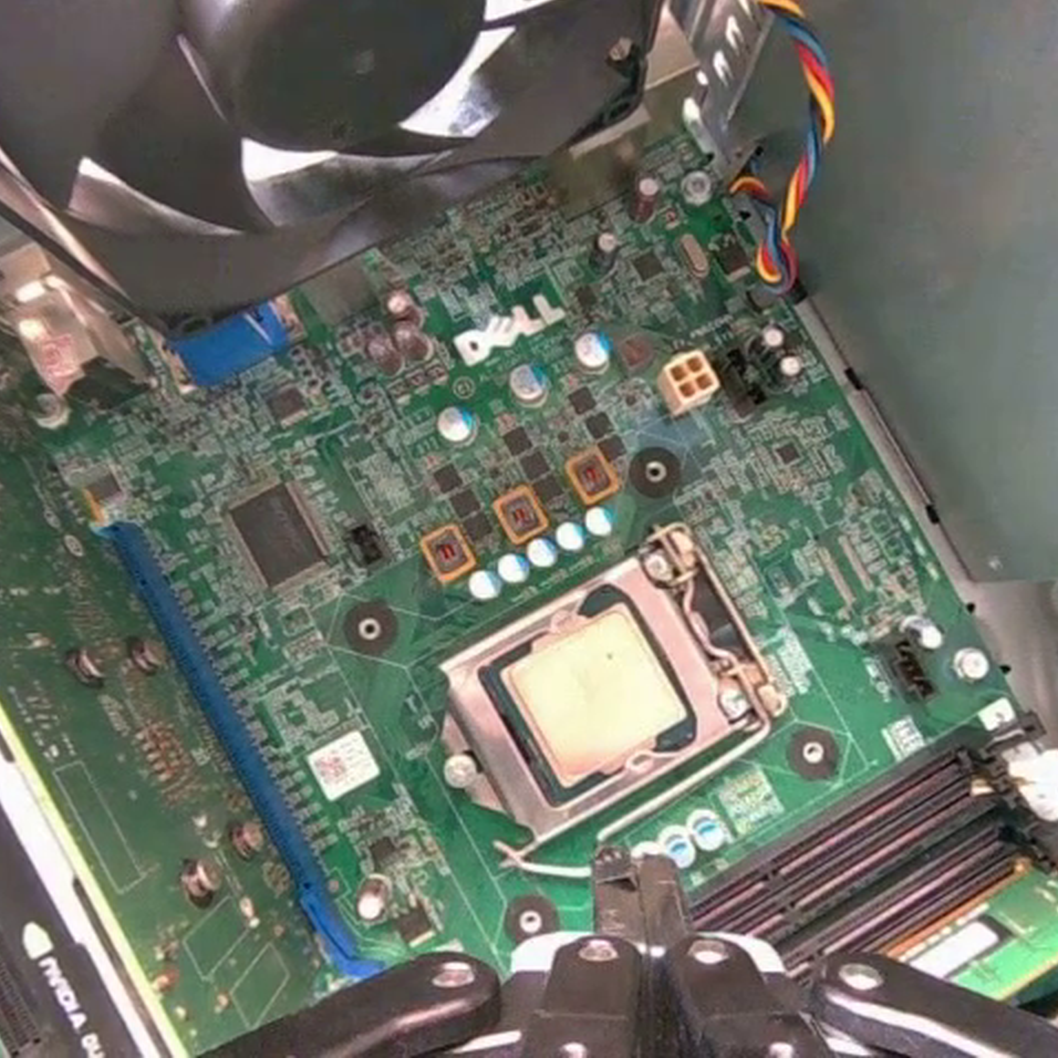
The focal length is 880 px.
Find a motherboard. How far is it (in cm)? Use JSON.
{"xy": [538, 565], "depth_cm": 19.8}
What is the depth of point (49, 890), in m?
0.12
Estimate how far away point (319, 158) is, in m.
0.15
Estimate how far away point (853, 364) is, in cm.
22.1
